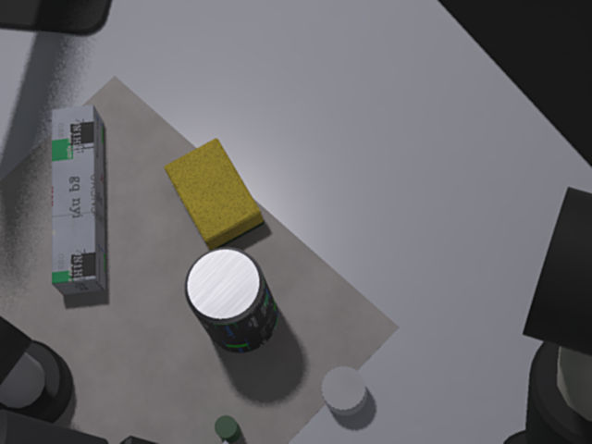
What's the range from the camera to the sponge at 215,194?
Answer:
115.3 cm
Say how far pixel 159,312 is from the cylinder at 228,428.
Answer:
15.0 cm
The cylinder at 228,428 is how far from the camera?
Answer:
107.1 cm
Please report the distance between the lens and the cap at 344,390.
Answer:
107.1 cm
